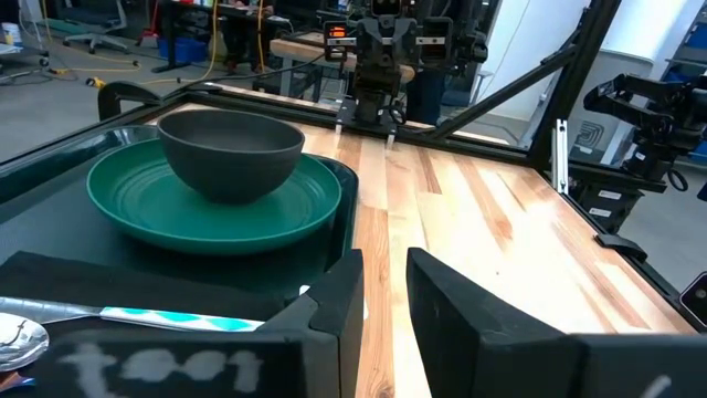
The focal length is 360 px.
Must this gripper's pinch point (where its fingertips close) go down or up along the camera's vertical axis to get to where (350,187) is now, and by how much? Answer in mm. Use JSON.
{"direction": "up", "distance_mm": 40}

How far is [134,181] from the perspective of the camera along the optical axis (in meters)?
0.385

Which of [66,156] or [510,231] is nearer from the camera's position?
[66,156]

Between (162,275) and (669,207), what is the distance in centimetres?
386.0

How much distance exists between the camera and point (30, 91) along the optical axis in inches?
111.59

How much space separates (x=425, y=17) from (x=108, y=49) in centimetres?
527.3

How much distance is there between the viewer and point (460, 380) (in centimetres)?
6.7

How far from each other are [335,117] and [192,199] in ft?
1.409

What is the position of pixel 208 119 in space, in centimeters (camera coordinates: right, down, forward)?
(-17.5, -9.8, 42.1)

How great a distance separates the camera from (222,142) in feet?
1.407

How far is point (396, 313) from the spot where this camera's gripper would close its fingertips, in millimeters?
223

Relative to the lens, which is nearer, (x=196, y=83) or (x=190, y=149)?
(x=190, y=149)

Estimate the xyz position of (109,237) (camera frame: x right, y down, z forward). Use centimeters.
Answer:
(-22.7, 3.2, 32.7)

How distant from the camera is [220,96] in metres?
0.742

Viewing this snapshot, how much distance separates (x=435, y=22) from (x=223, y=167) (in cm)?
37.7

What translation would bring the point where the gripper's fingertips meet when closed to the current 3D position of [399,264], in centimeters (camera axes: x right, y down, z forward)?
(3.5, 4.6, 26.9)

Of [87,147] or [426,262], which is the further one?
[87,147]

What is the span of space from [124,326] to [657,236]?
3.099 metres

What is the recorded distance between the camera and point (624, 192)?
75.4 cm

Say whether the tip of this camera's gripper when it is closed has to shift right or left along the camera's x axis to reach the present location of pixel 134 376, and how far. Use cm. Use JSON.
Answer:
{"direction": "left", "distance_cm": 3.2}

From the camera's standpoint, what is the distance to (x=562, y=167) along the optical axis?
0.693 meters

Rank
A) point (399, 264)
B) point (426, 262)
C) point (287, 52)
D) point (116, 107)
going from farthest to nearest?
point (287, 52), point (116, 107), point (399, 264), point (426, 262)

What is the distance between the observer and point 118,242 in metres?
0.321

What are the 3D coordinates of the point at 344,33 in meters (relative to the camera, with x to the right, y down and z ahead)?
(-0.018, -0.250, 0.527)

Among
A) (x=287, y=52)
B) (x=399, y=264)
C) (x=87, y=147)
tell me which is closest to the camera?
(x=399, y=264)

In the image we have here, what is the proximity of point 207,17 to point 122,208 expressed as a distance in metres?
4.574

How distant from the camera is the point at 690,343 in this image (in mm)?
37
